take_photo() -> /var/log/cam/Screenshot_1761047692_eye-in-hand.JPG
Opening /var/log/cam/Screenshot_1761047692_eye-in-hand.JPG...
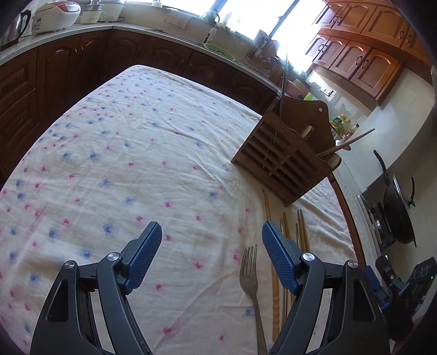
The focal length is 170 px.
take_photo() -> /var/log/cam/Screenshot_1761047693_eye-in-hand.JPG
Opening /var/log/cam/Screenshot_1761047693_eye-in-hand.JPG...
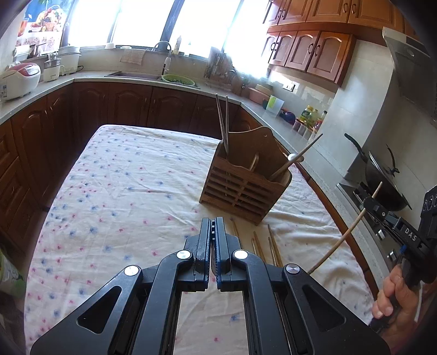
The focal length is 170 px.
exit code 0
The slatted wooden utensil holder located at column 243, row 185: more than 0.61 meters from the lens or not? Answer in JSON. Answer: {"value": false}
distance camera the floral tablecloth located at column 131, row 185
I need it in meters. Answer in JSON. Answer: {"value_m": 0.328}
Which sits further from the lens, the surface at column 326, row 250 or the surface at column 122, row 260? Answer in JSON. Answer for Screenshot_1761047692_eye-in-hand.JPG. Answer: {"value": "surface at column 326, row 250"}
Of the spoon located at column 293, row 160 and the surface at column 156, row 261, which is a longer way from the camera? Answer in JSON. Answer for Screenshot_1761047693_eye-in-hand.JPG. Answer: {"value": "spoon located at column 293, row 160"}
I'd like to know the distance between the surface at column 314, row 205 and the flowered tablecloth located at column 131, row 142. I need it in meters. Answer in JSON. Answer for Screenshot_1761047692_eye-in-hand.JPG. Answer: {"value_m": 0.405}
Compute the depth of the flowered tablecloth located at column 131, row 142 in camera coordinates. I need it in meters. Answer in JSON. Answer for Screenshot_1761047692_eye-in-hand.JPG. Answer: {"value_m": 0.217}
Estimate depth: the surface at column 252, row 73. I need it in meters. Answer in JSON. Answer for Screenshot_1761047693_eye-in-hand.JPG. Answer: {"value_m": 1.630}
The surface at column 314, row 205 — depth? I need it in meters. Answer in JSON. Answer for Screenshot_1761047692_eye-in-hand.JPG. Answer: {"value_m": 0.350}
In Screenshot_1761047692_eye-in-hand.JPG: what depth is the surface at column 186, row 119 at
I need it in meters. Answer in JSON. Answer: {"value_m": 0.319}
